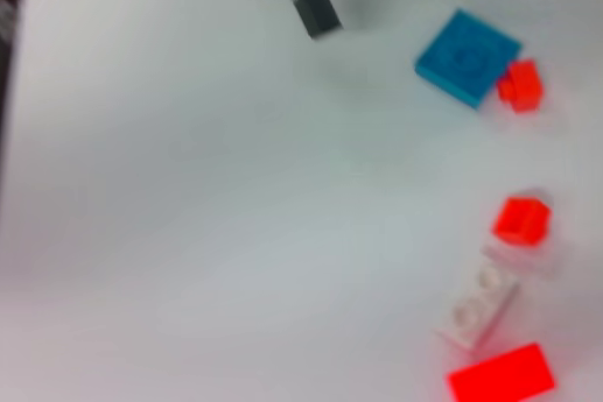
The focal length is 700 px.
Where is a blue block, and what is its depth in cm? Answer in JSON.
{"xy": [467, 57], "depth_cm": 28.4}
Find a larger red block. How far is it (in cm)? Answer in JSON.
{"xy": [502, 375], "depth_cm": 23.2}
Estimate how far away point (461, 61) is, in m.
0.28
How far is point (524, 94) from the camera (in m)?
0.27
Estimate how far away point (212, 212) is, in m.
0.28
